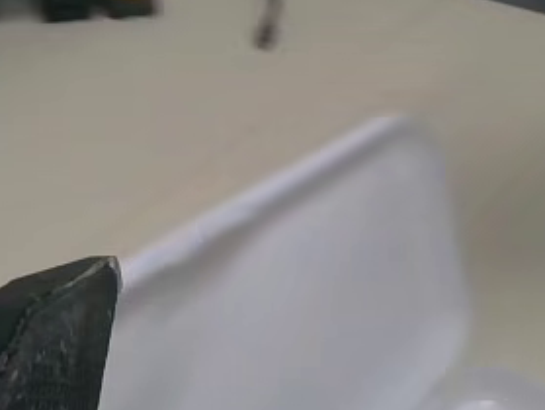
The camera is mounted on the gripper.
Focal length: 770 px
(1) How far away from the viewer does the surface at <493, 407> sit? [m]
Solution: roughly 0.253m
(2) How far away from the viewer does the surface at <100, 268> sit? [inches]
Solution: roughly 3.9in
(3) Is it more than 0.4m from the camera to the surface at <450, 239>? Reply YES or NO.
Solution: NO
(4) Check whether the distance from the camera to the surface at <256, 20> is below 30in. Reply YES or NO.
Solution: YES
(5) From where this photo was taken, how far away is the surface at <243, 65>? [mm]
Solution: roughly 479mm
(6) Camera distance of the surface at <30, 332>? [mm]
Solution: roughly 76mm
